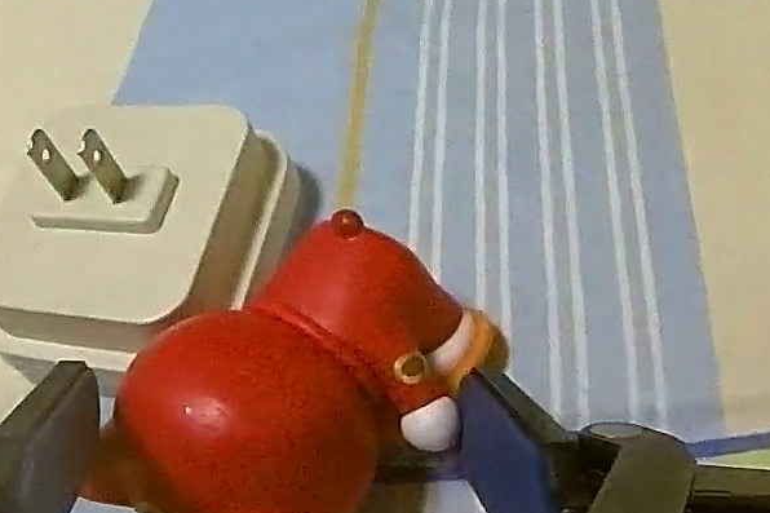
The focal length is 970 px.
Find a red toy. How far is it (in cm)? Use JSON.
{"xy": [249, 430], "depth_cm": 14.5}
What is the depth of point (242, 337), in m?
0.16
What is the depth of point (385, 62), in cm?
24.3
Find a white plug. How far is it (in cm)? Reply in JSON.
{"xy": [169, 220], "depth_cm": 19.2}
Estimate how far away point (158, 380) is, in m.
0.15
